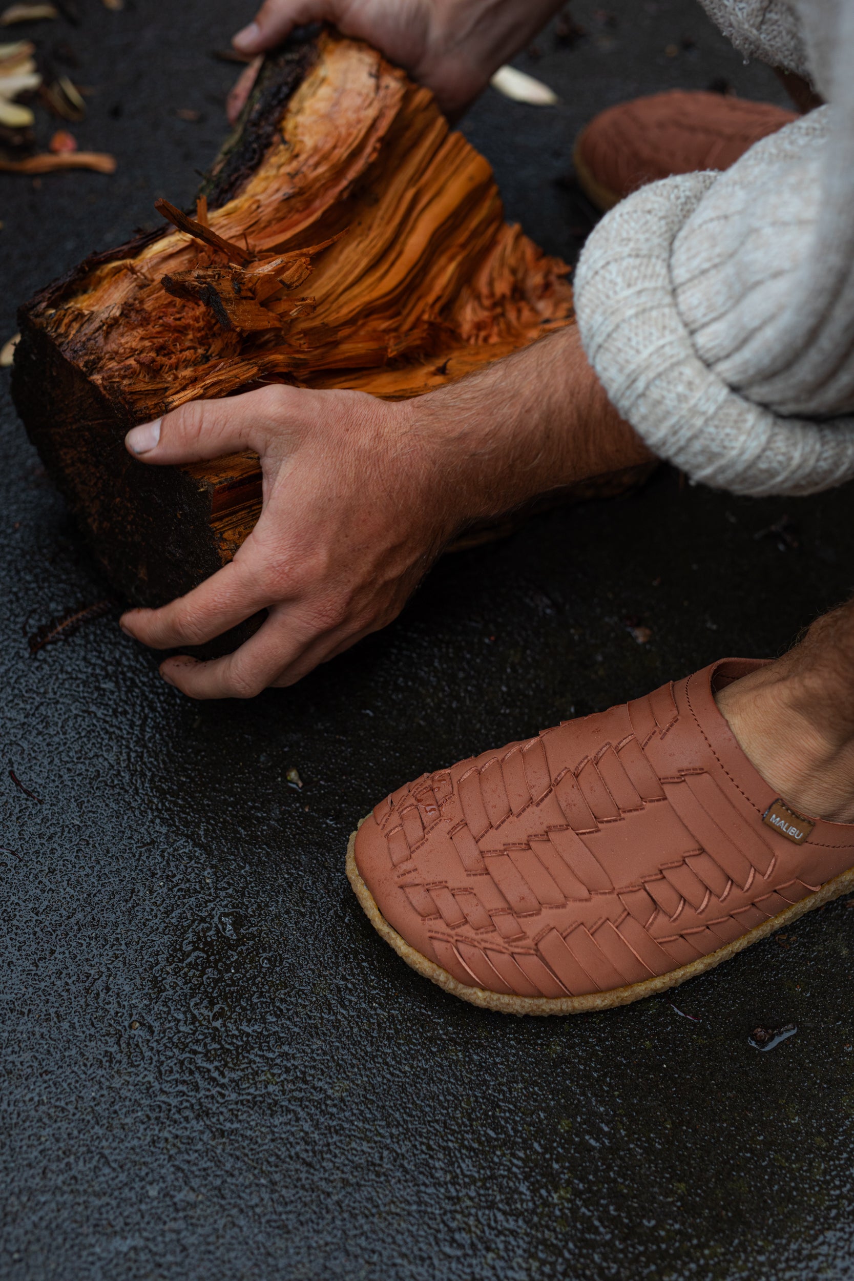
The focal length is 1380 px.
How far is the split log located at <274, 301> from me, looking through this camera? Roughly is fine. Approx. 561 millimetres
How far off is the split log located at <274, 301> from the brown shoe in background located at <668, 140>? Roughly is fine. Approx. 318 millimetres
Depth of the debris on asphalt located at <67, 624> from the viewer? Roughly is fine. Approx. 615 millimetres
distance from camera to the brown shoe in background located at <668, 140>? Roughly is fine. Approx. 766 millimetres
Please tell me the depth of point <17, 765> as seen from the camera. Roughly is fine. Approx. 577 millimetres
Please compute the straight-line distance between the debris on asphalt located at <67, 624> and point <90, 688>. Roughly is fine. Approx. 36 millimetres
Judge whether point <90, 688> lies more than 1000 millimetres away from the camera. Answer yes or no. No
